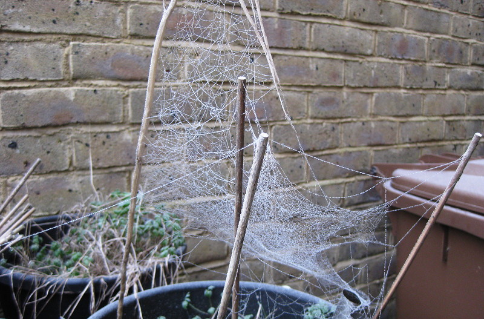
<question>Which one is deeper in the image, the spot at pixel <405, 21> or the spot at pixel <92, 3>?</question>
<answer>The spot at pixel <405, 21></answer>
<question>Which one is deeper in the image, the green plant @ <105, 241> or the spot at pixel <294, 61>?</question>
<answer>The spot at pixel <294, 61></answer>
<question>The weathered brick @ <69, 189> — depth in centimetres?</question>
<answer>~90.1 centimeters</answer>
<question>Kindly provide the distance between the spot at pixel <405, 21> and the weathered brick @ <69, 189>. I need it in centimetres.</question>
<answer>~81.9 centimeters</answer>
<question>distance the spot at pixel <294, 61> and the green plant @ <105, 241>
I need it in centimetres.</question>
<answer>~51.5 centimeters</answer>
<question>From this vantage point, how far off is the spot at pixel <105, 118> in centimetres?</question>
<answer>~91.3 centimeters</answer>
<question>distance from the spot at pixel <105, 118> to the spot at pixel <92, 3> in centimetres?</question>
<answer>~19.1 centimeters</answer>
